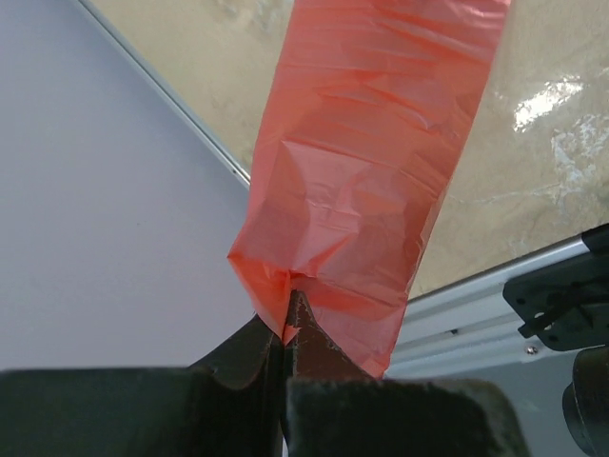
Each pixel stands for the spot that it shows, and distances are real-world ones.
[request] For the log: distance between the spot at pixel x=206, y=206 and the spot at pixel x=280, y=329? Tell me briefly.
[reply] Close to 32.4 cm.
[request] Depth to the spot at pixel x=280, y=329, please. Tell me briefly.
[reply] It's roughly 9.6 cm from the lens.
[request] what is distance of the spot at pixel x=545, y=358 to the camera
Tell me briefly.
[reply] Looks like 31.1 cm.
